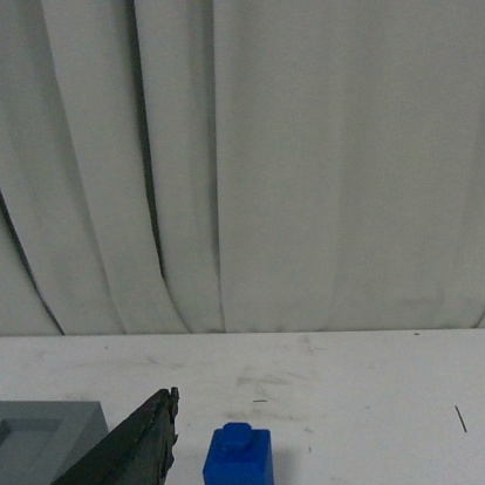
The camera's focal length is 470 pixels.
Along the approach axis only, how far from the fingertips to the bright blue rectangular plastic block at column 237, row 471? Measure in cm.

approx. 14.8 cm

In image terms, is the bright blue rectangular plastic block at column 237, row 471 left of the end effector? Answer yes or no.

yes

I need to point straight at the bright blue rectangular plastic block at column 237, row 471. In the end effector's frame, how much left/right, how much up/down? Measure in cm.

left: 6.1 cm, down: 21.4 cm

